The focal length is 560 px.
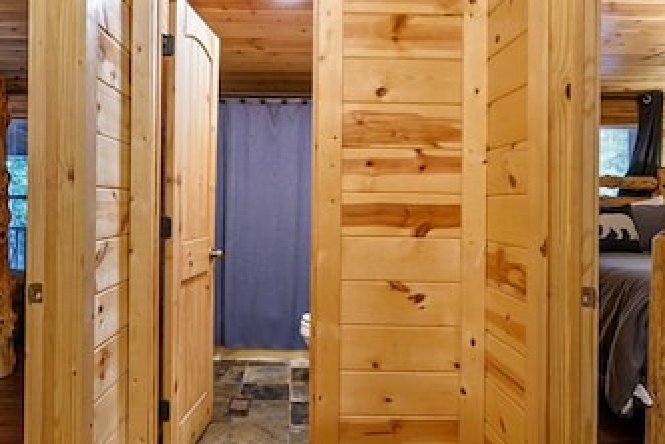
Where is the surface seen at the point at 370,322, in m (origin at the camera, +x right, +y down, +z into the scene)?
(0.13, 0.38, 2.15)

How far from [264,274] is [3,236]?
194cm

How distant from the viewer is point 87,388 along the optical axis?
5.14ft

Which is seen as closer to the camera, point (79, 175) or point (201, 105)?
point (79, 175)

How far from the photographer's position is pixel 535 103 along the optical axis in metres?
1.68

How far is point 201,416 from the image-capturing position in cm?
281

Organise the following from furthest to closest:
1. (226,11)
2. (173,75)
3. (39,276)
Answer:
(226,11)
(173,75)
(39,276)

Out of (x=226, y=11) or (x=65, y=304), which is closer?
(x=65, y=304)

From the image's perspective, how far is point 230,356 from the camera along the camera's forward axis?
435 centimetres

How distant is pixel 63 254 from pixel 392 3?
57.7 inches

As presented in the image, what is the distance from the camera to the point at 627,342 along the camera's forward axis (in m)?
2.76

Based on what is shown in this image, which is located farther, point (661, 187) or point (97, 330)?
point (661, 187)

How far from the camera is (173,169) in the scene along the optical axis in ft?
7.58

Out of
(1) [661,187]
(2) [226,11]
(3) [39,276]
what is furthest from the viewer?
(1) [661,187]

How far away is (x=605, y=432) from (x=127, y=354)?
98.3 inches

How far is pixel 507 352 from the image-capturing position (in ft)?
6.33

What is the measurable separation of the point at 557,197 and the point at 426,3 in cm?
95

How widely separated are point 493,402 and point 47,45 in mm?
1835

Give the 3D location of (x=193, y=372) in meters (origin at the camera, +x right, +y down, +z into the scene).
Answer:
(-0.68, 0.73, 2.69)

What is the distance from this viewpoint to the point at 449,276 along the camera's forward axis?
7.11 feet

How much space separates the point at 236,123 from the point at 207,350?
2208mm

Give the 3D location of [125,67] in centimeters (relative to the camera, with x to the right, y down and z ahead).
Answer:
(-75, -56, 197)

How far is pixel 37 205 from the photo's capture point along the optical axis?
1471mm
